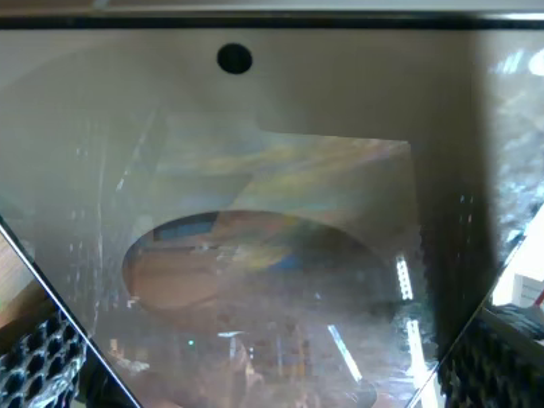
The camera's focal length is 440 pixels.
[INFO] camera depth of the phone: 6.3 centimeters
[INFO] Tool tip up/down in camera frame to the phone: Up
